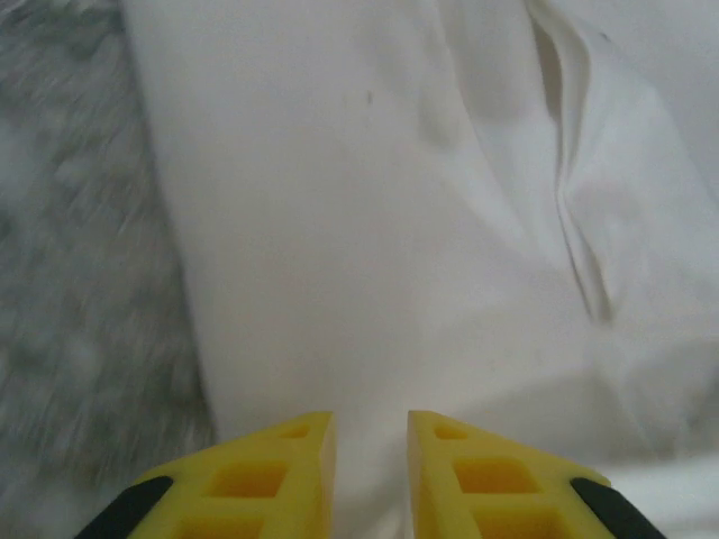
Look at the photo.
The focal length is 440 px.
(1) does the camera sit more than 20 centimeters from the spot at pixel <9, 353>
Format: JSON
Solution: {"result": false}
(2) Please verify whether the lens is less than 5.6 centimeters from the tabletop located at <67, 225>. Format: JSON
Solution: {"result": false}
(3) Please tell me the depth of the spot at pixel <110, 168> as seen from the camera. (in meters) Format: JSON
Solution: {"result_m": 0.101}
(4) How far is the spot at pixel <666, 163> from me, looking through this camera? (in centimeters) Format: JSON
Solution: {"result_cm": 15.7}
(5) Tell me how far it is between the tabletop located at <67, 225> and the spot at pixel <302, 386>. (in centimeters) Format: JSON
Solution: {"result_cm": 6.6}
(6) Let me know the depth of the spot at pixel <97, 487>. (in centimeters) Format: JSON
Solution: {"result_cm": 9.7}
